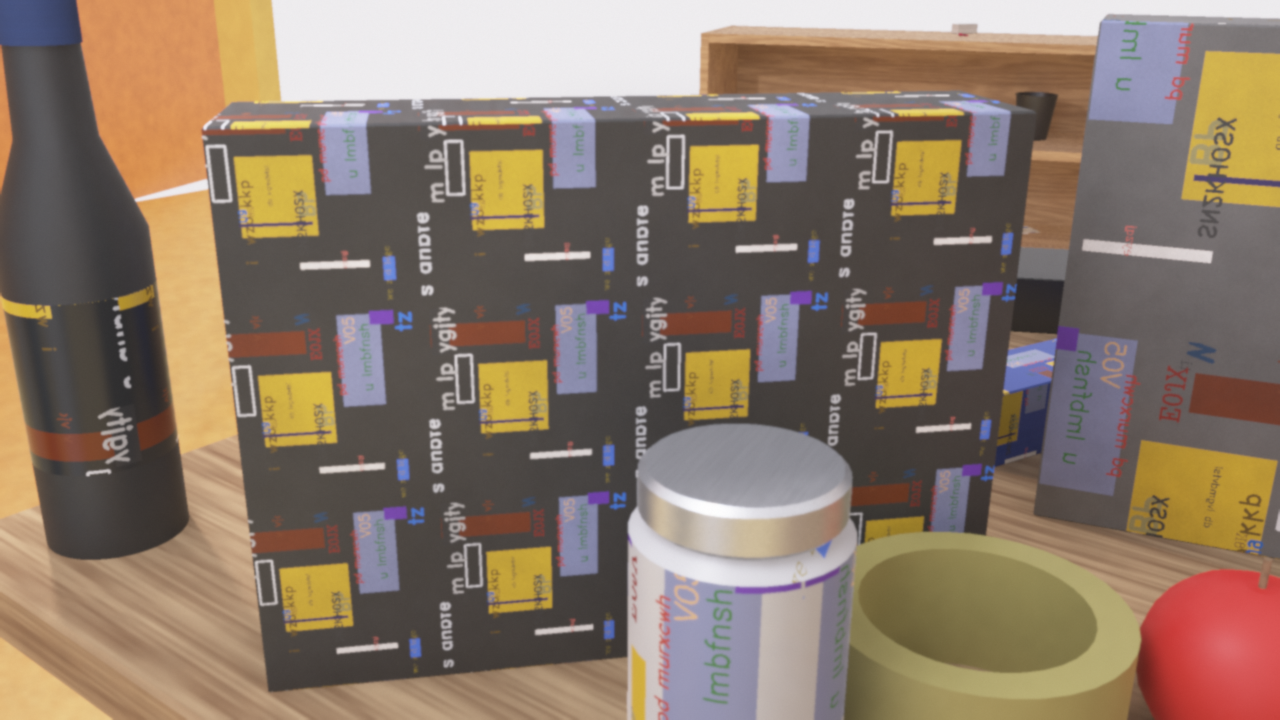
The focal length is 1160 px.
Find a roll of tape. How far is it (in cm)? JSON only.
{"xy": [984, 629], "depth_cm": 42.7}
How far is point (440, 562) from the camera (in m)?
0.409
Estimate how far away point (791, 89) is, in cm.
240.0
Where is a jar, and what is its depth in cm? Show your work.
Position in the image: (740, 577)
Edge pixels: (628, 572), (854, 572)
Size in the image = 854 - 628 = 226 px
Physical size: about 6.1 cm
Depth = focal length * physical size / size in the image = 1160 * 6.1 / 226 = 31.3 cm
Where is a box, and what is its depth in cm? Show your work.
Position in the image: (582, 331)
Edge pixels: (233, 399), (1011, 322)
Size in the image = sqrt((1011 - 233)^2 + (399 - 322)^2) = 782 px
Physical size: about 26.9 cm
Depth = focal length * physical size / size in the image = 1160 * 26.9 / 782 = 39.9 cm
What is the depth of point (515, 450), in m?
0.400
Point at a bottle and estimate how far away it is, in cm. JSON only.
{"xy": [82, 306], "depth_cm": 46.8}
